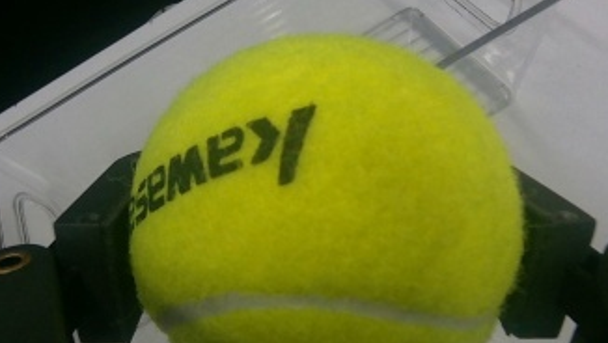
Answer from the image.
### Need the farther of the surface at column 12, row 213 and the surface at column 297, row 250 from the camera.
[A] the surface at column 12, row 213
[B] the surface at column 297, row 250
A

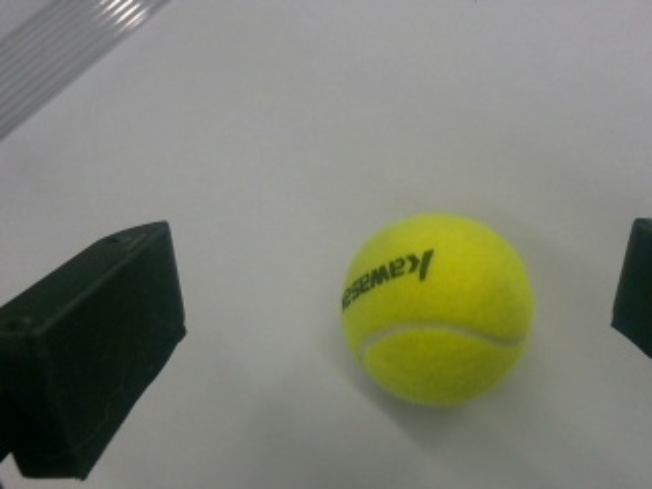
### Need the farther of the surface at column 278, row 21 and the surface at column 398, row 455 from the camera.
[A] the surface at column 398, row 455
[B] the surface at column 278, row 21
B

